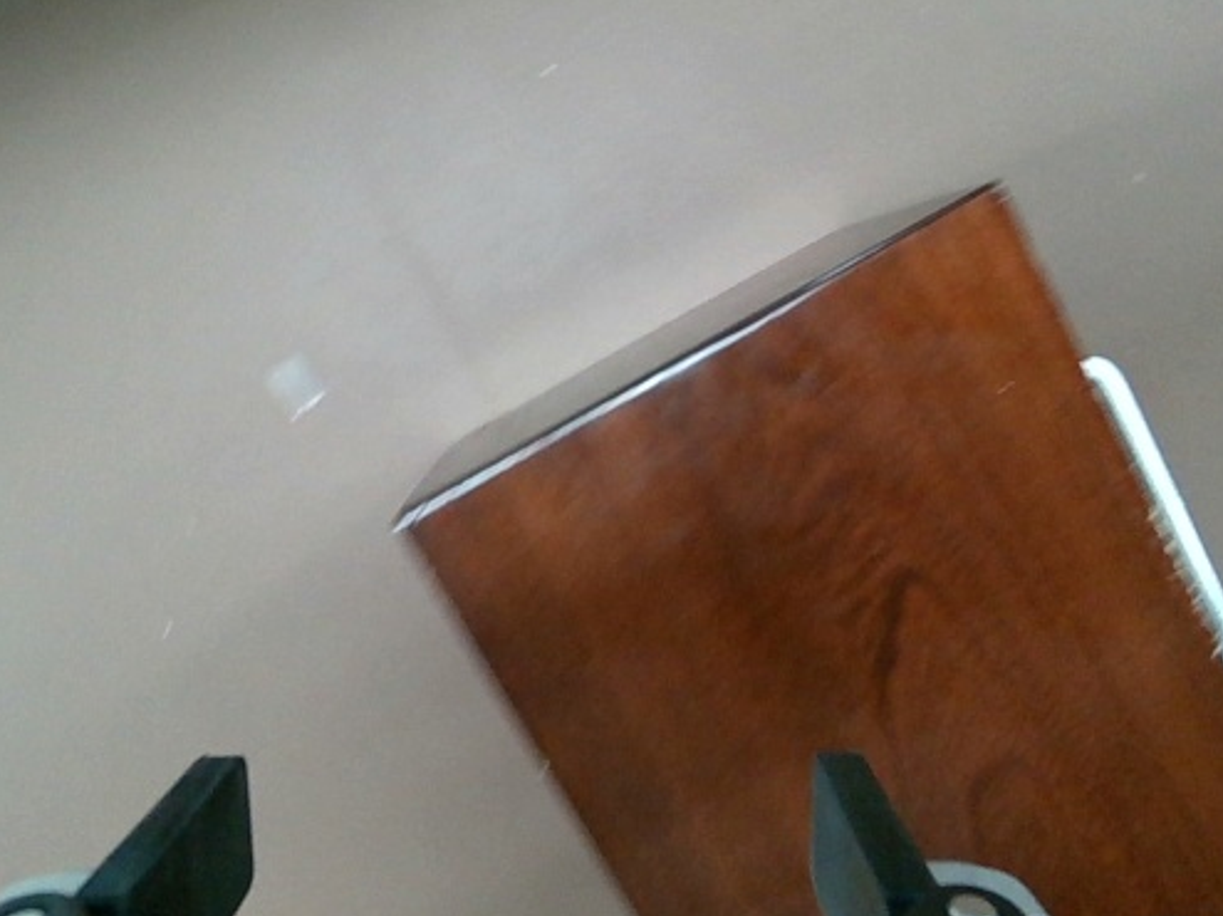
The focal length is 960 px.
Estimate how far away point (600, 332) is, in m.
0.561
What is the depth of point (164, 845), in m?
0.125
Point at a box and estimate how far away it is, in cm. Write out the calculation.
Location: (880, 622)
Endpoints: (587, 829), (1168, 546)
Size in pixels = √((1168 − 587)² + (829 − 546)²) = 646 px
True size ≈ 25.2 cm
Distance = focal length × true size / size in pixels = 960 × 25.2 / 646 = 37.4 cm
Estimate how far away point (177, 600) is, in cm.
56.6
